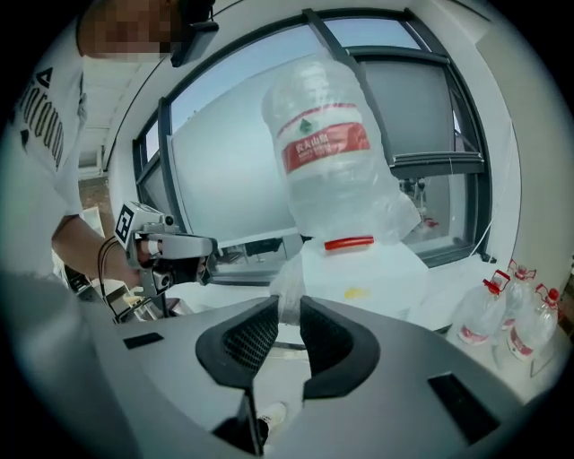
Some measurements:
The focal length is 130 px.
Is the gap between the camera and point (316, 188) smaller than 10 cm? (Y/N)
N

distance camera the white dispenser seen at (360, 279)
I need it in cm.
The white dispenser seen at (360, 279) sits about 23.7 cm away.

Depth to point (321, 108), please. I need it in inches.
7.7 in, roughly.

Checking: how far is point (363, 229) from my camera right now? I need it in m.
About 0.251 m.

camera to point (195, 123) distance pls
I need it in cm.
The camera is 88.2 cm from point (195, 123).

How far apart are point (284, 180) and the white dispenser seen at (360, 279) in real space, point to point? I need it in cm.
About 28.5 cm, straight-line.

